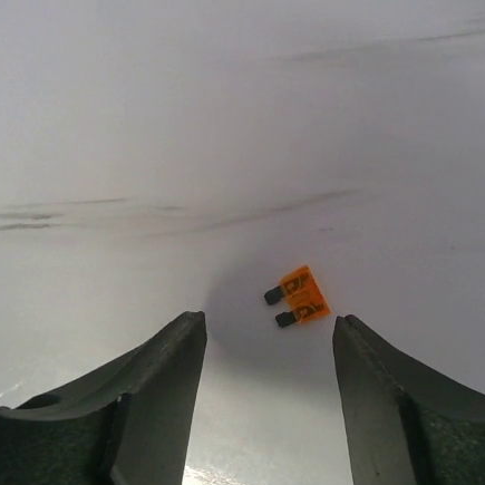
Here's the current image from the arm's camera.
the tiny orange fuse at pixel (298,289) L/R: right
